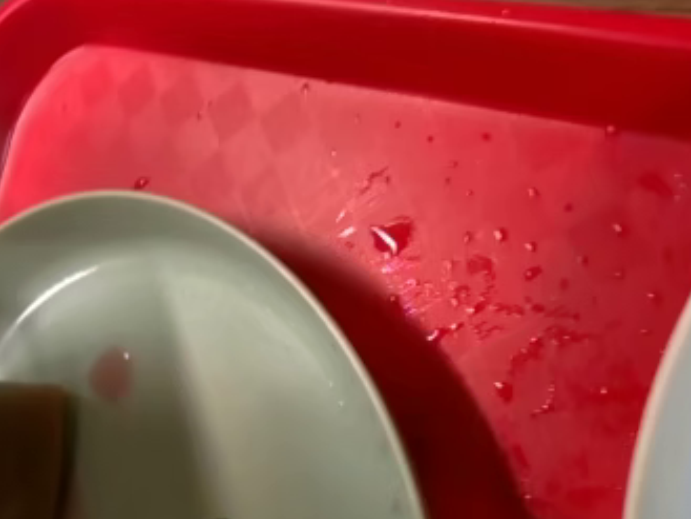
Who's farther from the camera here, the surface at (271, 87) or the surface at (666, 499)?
The surface at (271, 87) is deeper.
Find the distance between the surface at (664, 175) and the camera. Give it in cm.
I'd say 11.8 centimeters.
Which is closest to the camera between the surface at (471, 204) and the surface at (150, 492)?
Should be the surface at (471, 204).
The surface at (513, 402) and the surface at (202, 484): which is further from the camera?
The surface at (202, 484) lies farther out.
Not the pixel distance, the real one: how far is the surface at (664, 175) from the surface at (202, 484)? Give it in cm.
Just about 11.7 centimeters.
